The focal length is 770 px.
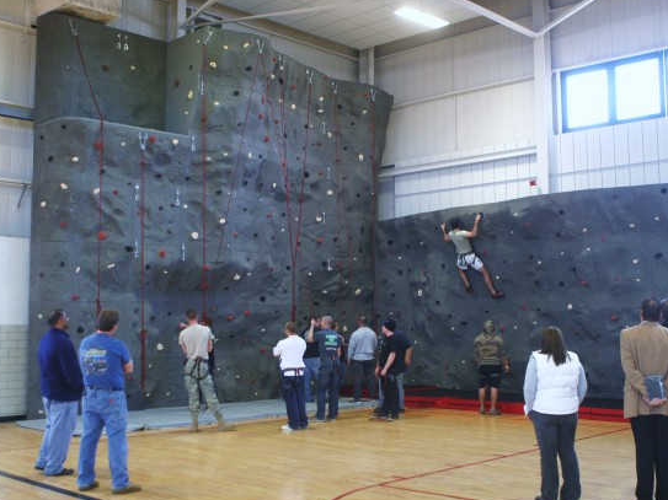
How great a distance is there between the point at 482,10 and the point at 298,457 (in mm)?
9056

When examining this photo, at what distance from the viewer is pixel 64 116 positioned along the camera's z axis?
1250 centimetres

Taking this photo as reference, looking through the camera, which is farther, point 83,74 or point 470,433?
point 83,74

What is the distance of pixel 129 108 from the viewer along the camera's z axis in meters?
13.4

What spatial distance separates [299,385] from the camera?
34.4 ft

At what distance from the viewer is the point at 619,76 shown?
13.9 m

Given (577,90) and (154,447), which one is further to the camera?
(577,90)

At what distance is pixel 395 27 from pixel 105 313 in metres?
11.2

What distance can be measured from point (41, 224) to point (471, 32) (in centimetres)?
940

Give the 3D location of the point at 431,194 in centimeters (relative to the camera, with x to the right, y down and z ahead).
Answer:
(206, -117, 1632)

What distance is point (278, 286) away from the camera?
46.6 feet

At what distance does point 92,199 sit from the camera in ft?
39.2

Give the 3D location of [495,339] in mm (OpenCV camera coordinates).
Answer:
(2674, 1490, 12753)

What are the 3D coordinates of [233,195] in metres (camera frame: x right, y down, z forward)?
(-1.76, -0.94, 13.52)

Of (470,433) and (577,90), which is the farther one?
(577,90)

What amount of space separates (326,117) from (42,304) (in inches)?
262

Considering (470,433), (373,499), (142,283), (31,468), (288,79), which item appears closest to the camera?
(373,499)

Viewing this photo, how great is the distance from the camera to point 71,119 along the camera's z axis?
11886 millimetres

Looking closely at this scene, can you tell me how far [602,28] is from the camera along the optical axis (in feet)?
46.4

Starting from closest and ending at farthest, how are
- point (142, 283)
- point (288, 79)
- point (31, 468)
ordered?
point (31, 468)
point (142, 283)
point (288, 79)

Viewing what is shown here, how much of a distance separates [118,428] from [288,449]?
2923mm

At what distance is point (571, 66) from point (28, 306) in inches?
411

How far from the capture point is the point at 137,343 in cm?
1229
